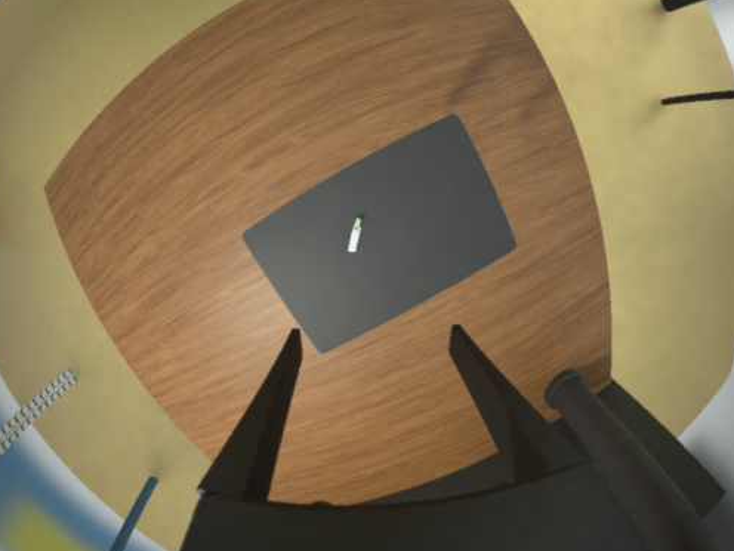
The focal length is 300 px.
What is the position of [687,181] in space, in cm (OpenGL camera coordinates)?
(223.1, 65.6, -111.9)

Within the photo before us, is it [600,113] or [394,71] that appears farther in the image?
[600,113]

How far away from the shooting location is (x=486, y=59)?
32.2 cm

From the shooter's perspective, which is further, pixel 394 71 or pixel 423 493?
pixel 423 493

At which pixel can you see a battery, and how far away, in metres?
[355, 234], 0.377 metres

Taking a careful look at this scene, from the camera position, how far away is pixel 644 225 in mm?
1199

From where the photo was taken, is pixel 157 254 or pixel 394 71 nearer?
pixel 394 71

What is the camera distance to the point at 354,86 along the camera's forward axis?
1.087 ft

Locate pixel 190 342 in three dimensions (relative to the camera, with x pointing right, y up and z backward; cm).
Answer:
(-29.2, -11.1, -42.3)

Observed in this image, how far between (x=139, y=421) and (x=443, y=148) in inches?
89.67

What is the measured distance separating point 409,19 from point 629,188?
5.323 feet

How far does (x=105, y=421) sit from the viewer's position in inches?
57.02

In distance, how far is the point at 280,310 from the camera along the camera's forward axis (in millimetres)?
413

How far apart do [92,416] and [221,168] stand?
2.59 meters

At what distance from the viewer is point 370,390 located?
18.07 inches

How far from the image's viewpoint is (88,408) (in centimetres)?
141.6

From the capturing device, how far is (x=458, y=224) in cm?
38.9

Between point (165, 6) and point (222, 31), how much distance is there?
4.376 feet
